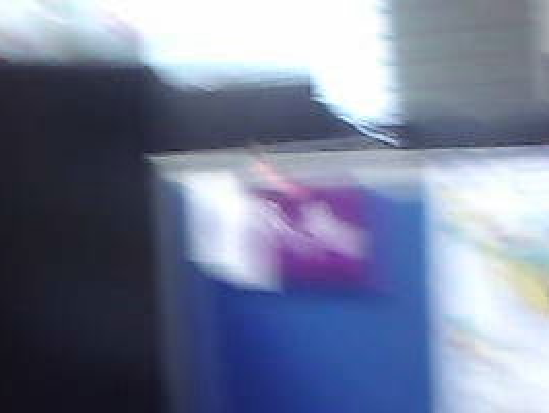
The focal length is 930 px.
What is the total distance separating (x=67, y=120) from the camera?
648 mm

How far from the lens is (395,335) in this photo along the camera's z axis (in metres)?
0.80

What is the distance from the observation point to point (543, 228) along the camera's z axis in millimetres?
719

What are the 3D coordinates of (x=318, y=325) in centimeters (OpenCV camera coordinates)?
(3.8, 10.3, 83.3)

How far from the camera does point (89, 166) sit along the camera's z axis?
66.5cm

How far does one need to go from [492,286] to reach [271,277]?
199 mm

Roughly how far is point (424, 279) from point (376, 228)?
5.6 cm

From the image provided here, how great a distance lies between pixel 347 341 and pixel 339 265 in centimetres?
6.6

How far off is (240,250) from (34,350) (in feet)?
1.02

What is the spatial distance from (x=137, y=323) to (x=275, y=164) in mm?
214

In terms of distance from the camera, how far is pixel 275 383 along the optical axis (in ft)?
2.84

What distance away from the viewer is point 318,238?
822 millimetres

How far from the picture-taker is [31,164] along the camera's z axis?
0.61 metres

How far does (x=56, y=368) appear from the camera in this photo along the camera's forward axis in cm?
60.2

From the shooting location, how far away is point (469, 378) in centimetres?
76.4

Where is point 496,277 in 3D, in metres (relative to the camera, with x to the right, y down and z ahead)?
(0.167, 0.053, 0.741)

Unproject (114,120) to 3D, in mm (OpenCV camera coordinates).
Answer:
(-122, -65, 704)
